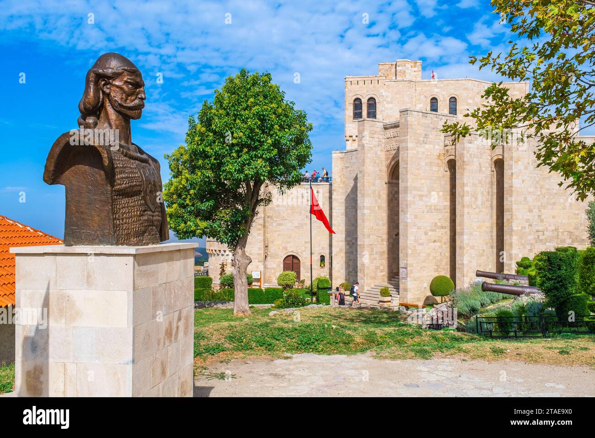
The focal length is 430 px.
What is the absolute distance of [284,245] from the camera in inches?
1350

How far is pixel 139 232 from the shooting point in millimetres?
5004

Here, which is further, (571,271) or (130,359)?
(571,271)

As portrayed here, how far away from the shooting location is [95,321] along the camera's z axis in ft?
13.8

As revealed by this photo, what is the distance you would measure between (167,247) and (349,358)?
6337 millimetres

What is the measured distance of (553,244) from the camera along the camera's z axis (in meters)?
26.3

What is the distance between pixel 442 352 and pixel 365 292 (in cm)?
1613

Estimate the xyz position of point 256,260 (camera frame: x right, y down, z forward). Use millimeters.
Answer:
(-3164, 3164, 33312)

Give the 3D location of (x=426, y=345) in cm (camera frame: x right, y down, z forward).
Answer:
(325, 317, 1083)

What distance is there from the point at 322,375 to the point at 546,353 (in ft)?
16.8

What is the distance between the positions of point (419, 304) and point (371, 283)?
3518 millimetres

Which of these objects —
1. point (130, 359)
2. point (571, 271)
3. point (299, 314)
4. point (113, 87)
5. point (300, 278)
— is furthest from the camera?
point (300, 278)

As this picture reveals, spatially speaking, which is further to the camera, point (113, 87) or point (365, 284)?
point (365, 284)

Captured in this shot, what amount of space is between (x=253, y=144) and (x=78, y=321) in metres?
12.5

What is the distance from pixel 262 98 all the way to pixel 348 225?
16.0 meters

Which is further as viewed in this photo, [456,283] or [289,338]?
[456,283]

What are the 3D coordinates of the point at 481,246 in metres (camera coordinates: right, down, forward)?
(10.59, 1.59, 24.80)

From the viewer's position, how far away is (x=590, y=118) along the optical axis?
886 cm

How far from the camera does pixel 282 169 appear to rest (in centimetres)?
1683

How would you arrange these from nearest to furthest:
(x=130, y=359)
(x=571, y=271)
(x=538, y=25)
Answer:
(x=130, y=359) → (x=538, y=25) → (x=571, y=271)

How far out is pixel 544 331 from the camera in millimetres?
12602

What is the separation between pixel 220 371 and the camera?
28.6ft

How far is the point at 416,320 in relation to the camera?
18.7m
